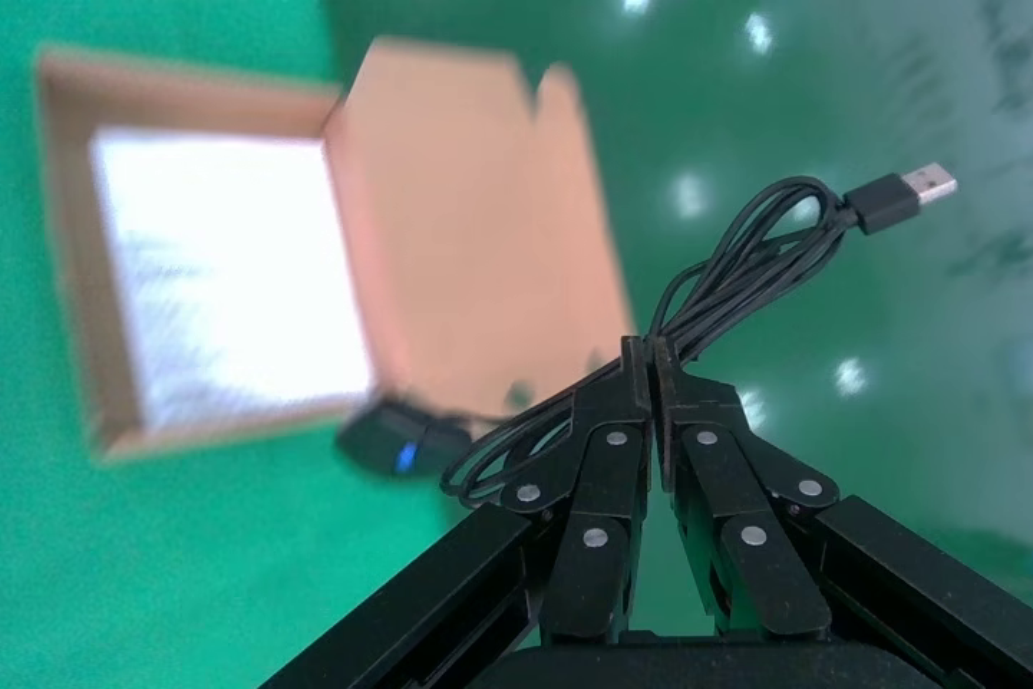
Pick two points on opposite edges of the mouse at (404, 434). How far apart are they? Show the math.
Physical size ≈ 6.0 cm
Opposite edges: (391, 477), (414, 405)
Size in the image = √((414 - 391)² + (477 - 405)²) = 76 px
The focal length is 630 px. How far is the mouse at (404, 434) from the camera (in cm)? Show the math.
Distance = focal length × physical size / size in the image = 630 × 6.0 / 76 = 49.7 cm
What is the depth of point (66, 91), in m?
0.400
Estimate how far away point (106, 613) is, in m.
0.375
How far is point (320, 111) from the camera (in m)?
0.483
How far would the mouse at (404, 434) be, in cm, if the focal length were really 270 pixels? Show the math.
Distance = focal length × physical size / size in the image = 270 × 6.0 / 76 = 21.3 cm
